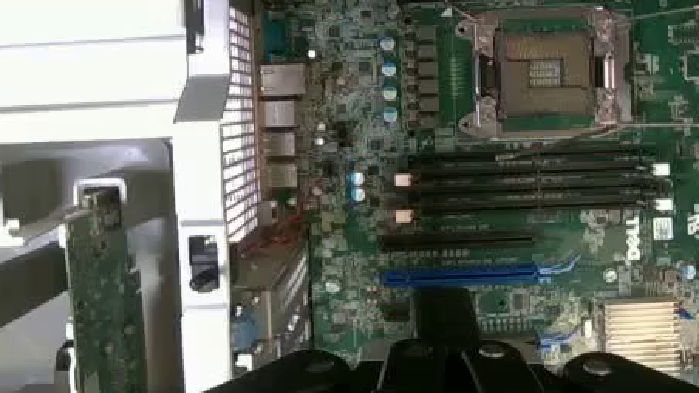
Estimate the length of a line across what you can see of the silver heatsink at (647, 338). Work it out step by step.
Real span ≈ 4.6 cm
Edges: (603, 338), (681, 338)
Span in the image = 681 - 603 = 78 px
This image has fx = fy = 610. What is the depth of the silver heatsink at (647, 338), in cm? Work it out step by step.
Distance = focal length · real span / span in the image = 610 · 4.6 / 78 = 36.0 cm
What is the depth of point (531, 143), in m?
0.360
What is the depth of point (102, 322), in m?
0.321
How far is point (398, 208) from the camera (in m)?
0.358
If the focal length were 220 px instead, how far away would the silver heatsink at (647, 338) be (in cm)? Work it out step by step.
Distance = focal length · real span / span in the image = 220 · 4.6 / 78 = 13.0 cm
